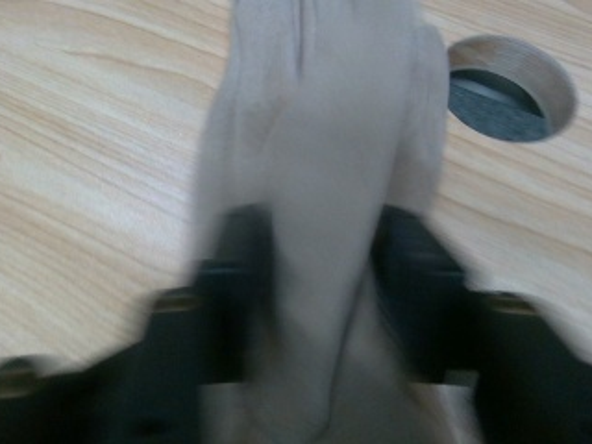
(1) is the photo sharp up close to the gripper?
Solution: no, it's quite blurry around the gripper.
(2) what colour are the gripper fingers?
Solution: the gripper fingers are mostly black.
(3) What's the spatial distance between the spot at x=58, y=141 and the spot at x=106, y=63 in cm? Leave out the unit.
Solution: 3.6
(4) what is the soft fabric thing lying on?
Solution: it's lying on a surface with a light wood grain.
